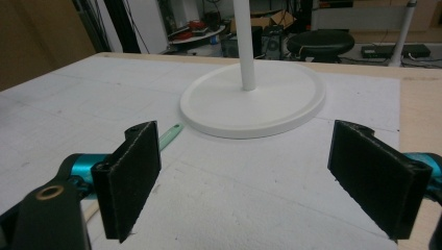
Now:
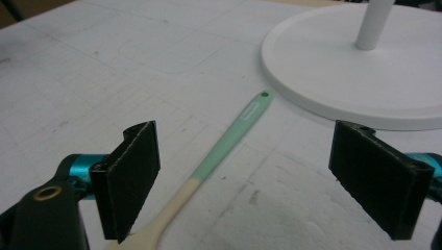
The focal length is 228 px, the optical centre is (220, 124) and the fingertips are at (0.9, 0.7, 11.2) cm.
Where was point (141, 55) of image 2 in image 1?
[95, 110]
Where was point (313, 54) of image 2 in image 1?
[214, 97]
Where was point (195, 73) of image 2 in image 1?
[133, 118]
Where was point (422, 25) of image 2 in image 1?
[283, 71]
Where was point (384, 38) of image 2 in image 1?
[260, 81]
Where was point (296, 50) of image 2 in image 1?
[203, 95]
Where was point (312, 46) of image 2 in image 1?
[215, 91]
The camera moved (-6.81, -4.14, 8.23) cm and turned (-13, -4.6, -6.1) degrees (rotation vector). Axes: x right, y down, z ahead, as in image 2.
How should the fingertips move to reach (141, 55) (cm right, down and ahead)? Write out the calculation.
In image 1: (95, 110)
Lens distortion: small
Corrected for the turn = (95, 110) rotated by (13, 4.6, 6.1) degrees = (118, 46)
Disparity in x = 118 − 141 = -23 px
Pixels from centre = 118 − 220 = -102 px
Depth = (focal length × move right − pixels from centre × move ahead) / disparity = (228 × (-6.81) − (-102) × 8.23) / (-23) = (-1552.68 − (-839.46)) / (-23) = -713.22 / (-23) = 31.0 cm
Right of the camera ≈ -10.9 cm
Down from the camera ≈ -9.4 cm
From the fingertips = (right, down, depth) − fingertips = (-10.9, -9.4, 31.0) − (0.9, 0.7, 11.2) = (-11.8, -10.1, 19.8) cm
If I closed now, would that point be between the fingertips? no
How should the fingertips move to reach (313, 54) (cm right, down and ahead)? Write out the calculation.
In image 1: (214, 97)
Lens distortion: small
Corrected for the turn = (214, 97) rotated by (13, 4.6, 6.1) degrees = (238, 43)
Disparity in x = 238 − 313 = -75 px
Pixels from centre = 238 − 220 = 18 px
Depth = (focal length × move right − pixels from centre × move ahead) / disparity = (228 × (-6.81) − 18 × 8.23) / (-75) = (-1552.68 − 148.14) / (-75) = -1700.82 / (-75) = 22.7 cm
Right of the camera = (x − centre x) × depth / focal length = (313 − 220) × 22.7 / 228 = 9.3 cm
Down from the camera = (y − centre y) × depth / focal length = (54 − 124) × 22.7 / 228 = -7.0 cm
From the fingertips = (right, down, depth) − fingertips = (9.3, -7.0, 22.7) − (0.9, 0.7, 11.2) = (8.4, -7.7, 11.5) cm
If I closed now, would that point be between the fingertips? no
